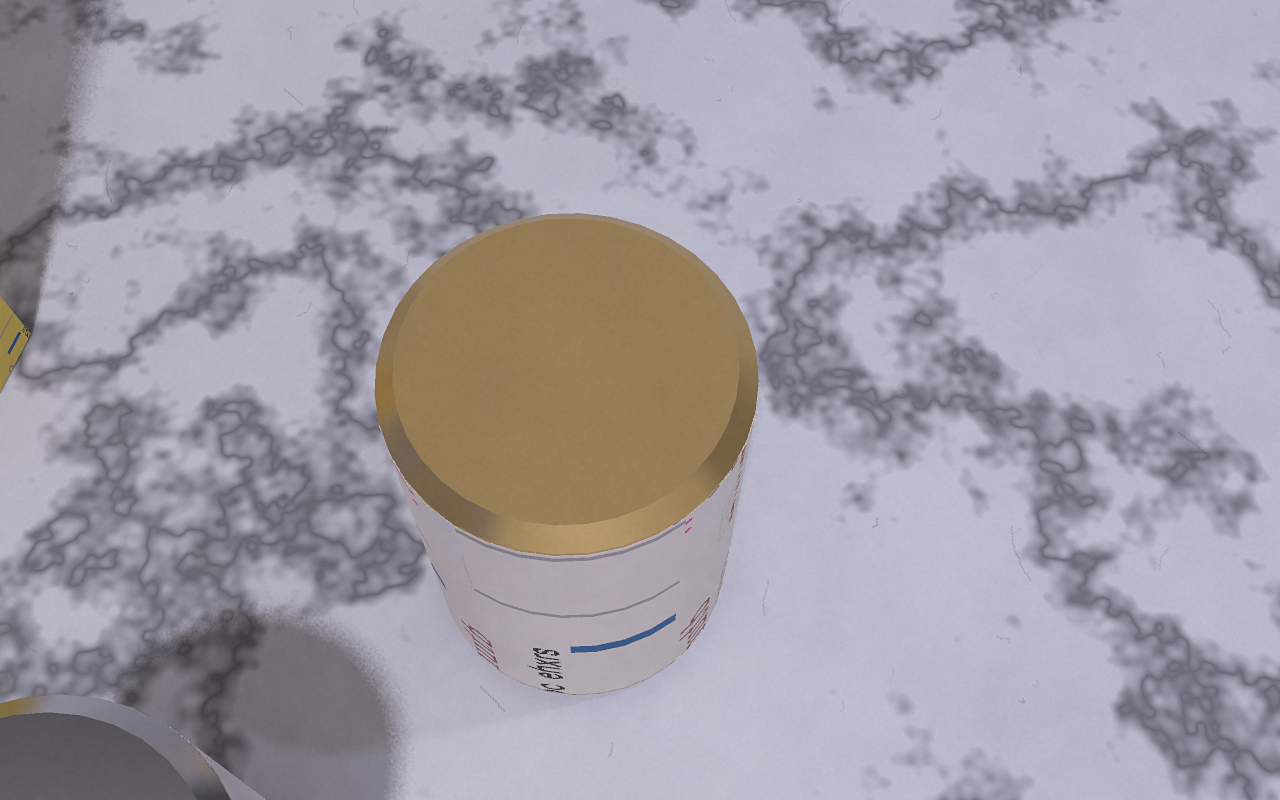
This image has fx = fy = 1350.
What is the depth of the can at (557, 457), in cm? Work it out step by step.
Actual span ≈ 7.1 cm
Opposite edges: (412, 513), (758, 381)
Span in pixels = sqrt((758 - 412)^2 + (513 - 381)^2) = 370 px
Distance from the camera = focal length * actual span / span in pixels = 1350 * 7.1 / 370 = 25.9 cm
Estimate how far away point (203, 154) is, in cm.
41.3
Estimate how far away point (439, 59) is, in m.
0.430
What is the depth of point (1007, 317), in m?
0.390
